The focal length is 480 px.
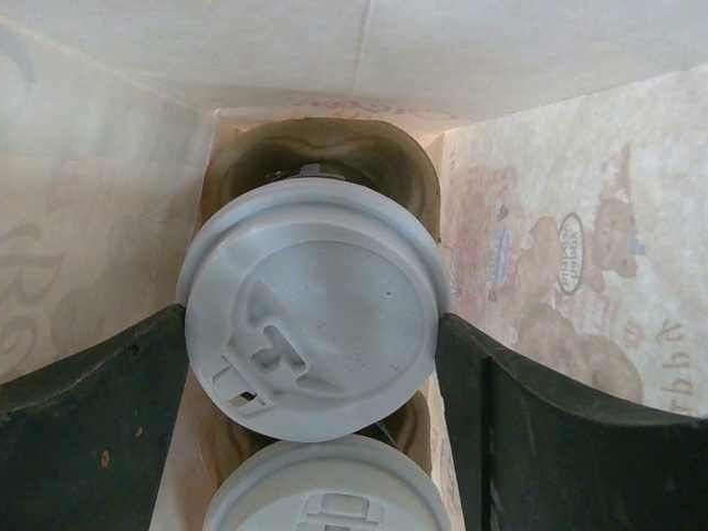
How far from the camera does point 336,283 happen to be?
0.137m

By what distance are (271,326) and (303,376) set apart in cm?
1.8

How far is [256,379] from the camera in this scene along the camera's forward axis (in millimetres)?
138

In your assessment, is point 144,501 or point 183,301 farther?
point 183,301

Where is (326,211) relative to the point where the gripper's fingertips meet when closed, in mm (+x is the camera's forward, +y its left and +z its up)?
(-13, -6, 32)

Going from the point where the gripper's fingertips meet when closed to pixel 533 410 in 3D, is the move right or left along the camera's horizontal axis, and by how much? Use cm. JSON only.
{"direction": "right", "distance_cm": 4.2}

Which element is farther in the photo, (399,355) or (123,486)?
(399,355)

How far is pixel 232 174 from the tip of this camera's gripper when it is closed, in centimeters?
7.4

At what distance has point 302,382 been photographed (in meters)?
0.140

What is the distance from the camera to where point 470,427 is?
0.110 meters

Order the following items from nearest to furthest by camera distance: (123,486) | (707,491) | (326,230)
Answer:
1. (707,491)
2. (123,486)
3. (326,230)

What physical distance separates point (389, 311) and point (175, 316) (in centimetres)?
6.2

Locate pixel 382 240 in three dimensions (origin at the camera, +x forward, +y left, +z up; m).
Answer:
(0.135, -0.008, 0.007)

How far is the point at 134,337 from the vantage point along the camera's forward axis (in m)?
0.112

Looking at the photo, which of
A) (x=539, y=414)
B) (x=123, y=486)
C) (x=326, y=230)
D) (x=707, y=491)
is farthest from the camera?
(x=326, y=230)

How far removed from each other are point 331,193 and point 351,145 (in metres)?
0.054

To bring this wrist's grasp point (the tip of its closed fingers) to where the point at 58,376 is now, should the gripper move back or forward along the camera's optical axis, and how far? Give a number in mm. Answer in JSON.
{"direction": "back", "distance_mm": 61}

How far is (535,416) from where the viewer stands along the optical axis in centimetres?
7.6

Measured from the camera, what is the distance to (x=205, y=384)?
0.136m

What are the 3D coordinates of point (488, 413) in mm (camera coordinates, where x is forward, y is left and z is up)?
(98, -27, -30)

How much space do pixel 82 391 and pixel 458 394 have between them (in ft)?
0.277

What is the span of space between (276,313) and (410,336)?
4.0cm

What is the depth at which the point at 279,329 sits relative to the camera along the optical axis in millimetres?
138

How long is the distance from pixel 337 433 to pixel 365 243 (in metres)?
0.058

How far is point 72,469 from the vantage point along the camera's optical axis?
80 millimetres

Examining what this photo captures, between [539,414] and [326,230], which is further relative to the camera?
[326,230]

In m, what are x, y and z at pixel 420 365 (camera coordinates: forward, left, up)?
(0.141, -0.020, -0.030)
